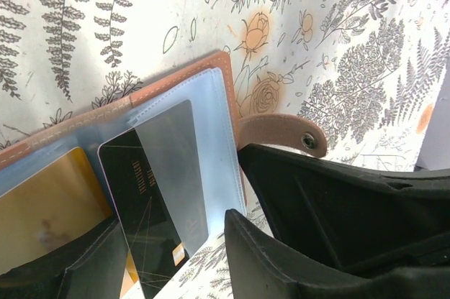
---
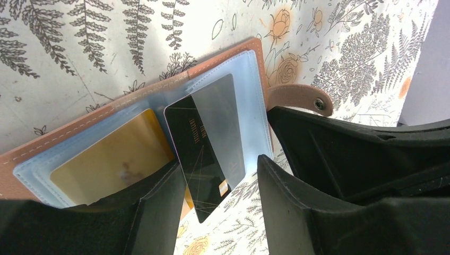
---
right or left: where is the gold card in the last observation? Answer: left
